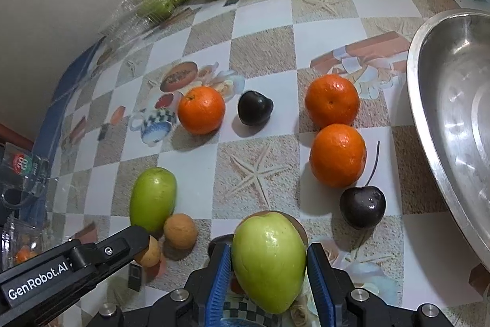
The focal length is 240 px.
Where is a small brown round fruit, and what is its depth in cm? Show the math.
Location: (180, 230)
Edge pixels: (180, 213), (180, 249)
Apparent span = 249 - 213 = 36 px
Real span ≈ 2.5 cm
Depth = focal length * real span / apparent span = 240 * 2.5 / 36 = 16.7 cm
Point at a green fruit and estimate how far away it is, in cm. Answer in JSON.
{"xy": [268, 248], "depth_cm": 10.7}
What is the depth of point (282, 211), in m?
0.159
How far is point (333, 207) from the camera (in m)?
0.149
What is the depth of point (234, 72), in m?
0.206
